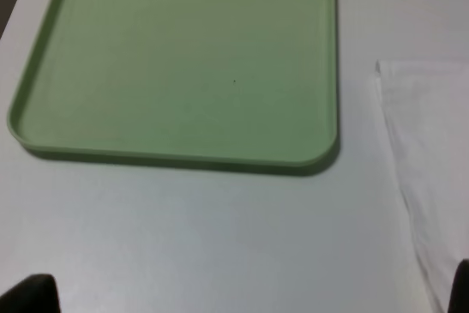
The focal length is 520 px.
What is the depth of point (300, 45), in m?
0.413
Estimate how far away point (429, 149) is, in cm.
36.7
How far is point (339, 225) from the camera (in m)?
0.341
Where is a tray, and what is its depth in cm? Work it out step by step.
Location: (186, 63)
Edge pixels: (23, 72), (337, 72)
Span in the image = 337 - 23 = 314 px
Actual span ≈ 24.0 cm
Distance = focal length × actual span / span in the image = 520 × 24.0 / 314 = 39.7 cm
